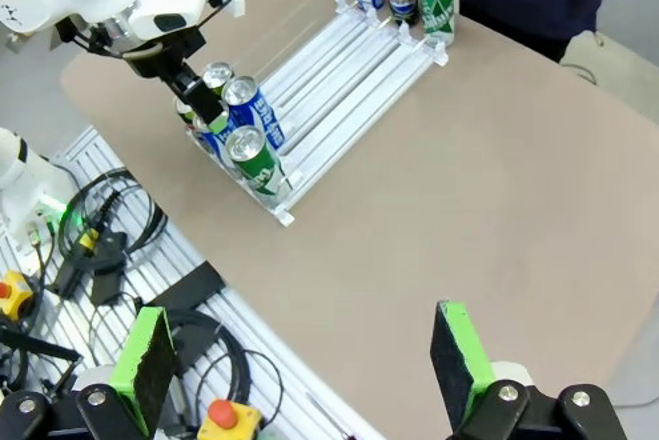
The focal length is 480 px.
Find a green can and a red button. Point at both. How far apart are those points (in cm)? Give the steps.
Green can: at (250, 154), depth: about 59.2 cm
Red button: at (221, 411), depth: about 62.3 cm
Gap in the image plane: about 37.0 cm
Depth gap = 62.3 - 59.2 = 3.1 cm
Total distance = sqrt(gap in the image plane^2 + depth gap^2) = sqrt(37.0^2 + 3.1^2) = 37.1 cm
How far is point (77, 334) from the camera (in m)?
0.840
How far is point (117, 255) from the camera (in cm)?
88.3
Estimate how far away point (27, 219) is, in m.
0.906
